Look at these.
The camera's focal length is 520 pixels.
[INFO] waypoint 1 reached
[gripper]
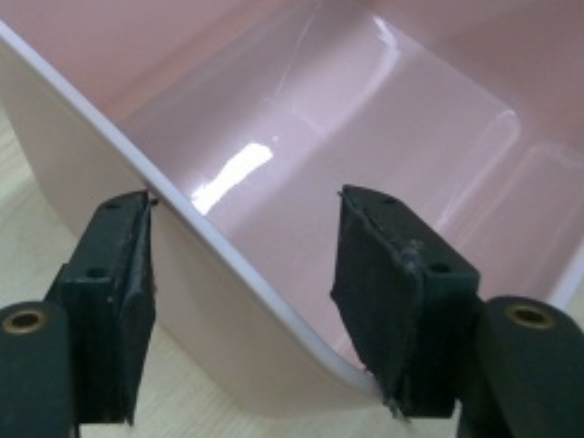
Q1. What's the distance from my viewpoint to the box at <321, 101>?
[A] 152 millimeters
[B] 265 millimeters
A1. B

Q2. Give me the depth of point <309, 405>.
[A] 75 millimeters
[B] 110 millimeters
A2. B

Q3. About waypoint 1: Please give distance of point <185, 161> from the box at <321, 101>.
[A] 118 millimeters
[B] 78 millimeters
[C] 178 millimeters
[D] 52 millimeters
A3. B

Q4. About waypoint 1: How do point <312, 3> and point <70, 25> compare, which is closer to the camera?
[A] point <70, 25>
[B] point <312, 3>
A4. A

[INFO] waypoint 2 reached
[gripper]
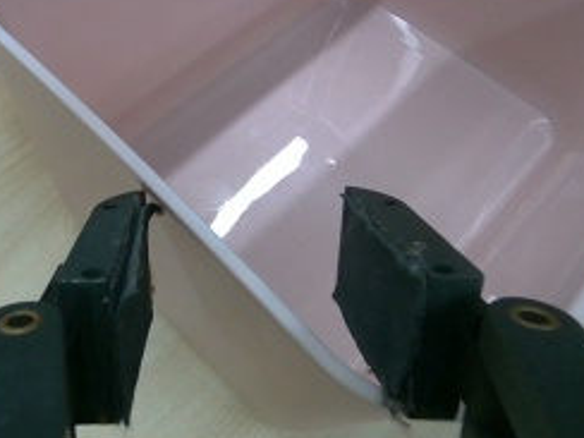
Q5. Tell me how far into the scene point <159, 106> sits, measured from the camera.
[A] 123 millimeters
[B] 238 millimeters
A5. B

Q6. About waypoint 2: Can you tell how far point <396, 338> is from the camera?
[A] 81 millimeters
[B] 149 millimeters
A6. A

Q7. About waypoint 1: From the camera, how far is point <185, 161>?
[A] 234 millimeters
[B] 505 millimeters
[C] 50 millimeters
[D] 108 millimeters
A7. A

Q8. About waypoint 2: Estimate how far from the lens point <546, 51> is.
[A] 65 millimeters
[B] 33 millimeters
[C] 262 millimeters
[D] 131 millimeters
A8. C

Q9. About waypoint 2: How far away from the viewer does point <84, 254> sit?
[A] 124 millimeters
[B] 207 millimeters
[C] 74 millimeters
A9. C

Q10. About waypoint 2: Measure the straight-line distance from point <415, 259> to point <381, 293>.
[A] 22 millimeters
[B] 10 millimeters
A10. B

